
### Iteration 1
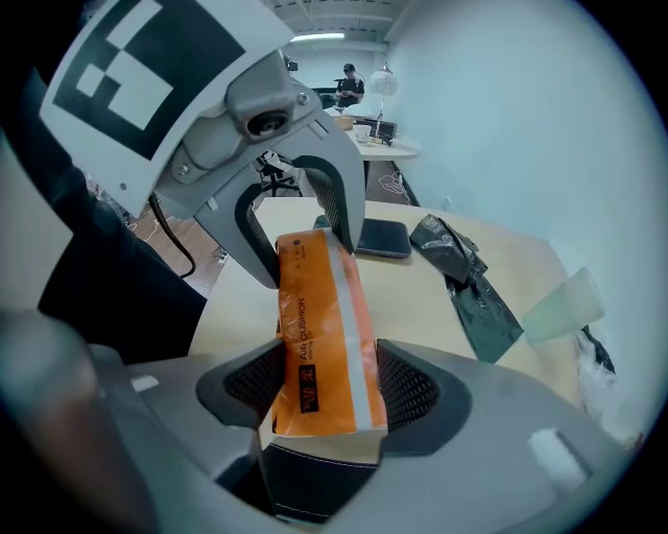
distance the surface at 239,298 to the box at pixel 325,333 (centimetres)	16.4
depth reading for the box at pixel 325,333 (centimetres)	9.5
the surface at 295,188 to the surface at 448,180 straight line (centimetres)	153.3
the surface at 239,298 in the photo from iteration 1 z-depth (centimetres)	19.9

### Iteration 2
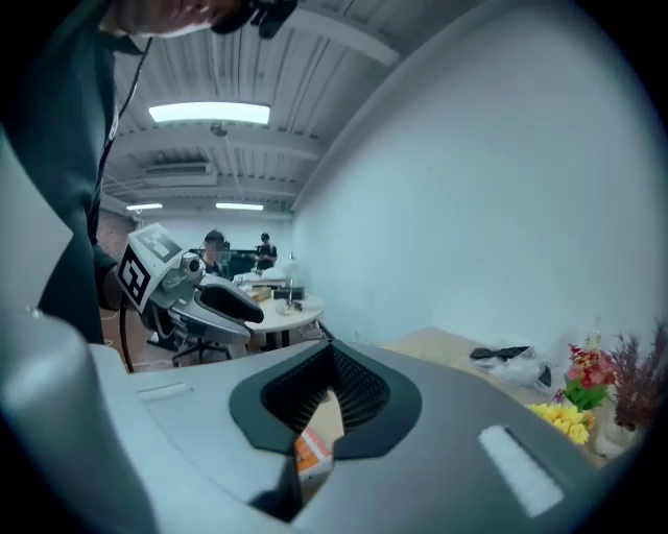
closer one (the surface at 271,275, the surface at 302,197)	surface at 271,275
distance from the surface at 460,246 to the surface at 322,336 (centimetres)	199.2
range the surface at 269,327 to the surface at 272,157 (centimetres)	294.1
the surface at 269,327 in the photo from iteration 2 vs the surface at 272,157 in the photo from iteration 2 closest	surface at 269,327 in the photo from iteration 2
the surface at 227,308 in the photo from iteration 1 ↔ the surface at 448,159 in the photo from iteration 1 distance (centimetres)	162.2
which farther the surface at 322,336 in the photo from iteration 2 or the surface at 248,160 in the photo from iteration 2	surface at 248,160 in the photo from iteration 2
